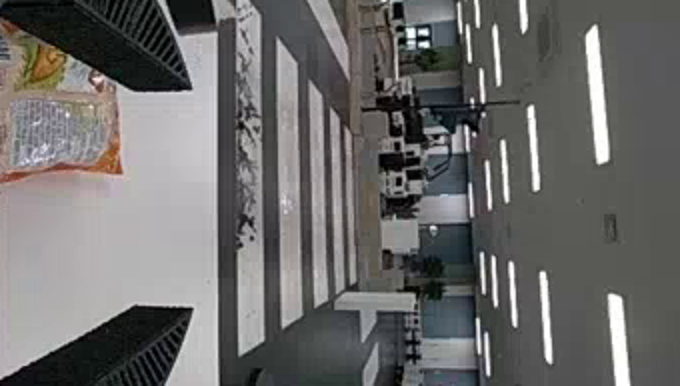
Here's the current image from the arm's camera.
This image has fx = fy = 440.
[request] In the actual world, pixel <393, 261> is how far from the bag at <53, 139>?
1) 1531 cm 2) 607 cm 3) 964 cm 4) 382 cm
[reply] 3
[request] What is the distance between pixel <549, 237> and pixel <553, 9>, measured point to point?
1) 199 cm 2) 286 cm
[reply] 2
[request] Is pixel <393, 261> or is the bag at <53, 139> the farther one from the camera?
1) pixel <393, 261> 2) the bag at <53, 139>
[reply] 1
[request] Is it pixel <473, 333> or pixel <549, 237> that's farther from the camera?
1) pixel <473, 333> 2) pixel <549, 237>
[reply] 1
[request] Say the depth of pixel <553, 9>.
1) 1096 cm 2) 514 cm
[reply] 2
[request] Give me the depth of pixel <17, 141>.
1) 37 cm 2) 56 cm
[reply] 1
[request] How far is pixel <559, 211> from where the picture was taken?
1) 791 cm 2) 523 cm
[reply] 2
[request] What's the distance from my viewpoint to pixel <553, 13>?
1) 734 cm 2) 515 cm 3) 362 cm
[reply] 2
